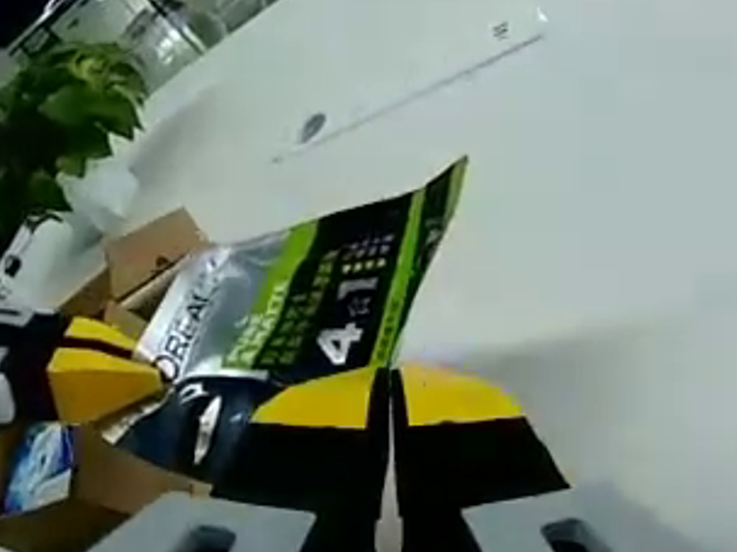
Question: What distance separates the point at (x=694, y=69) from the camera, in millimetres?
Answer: 236 mm

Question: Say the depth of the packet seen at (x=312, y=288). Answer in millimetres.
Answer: 186 mm

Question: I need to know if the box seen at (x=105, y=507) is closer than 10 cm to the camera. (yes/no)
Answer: no

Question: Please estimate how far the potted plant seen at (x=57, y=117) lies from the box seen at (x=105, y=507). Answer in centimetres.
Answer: 55.0 cm

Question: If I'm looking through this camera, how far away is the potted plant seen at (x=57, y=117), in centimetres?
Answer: 58.5 cm

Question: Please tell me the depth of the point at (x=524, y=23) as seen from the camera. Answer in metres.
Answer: 0.364 m

